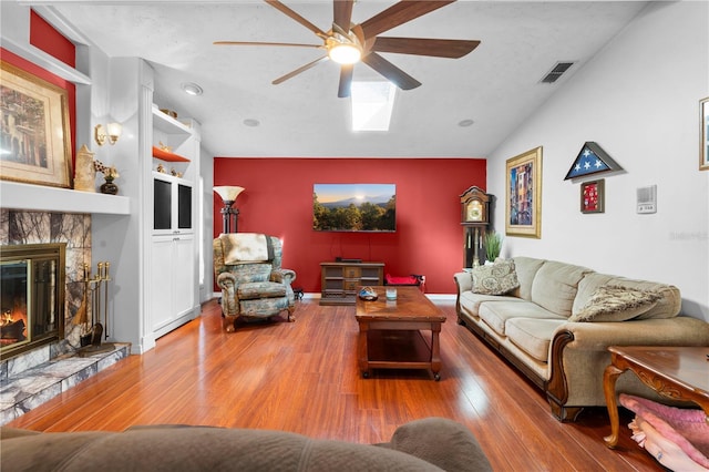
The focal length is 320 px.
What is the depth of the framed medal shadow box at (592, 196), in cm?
308.9
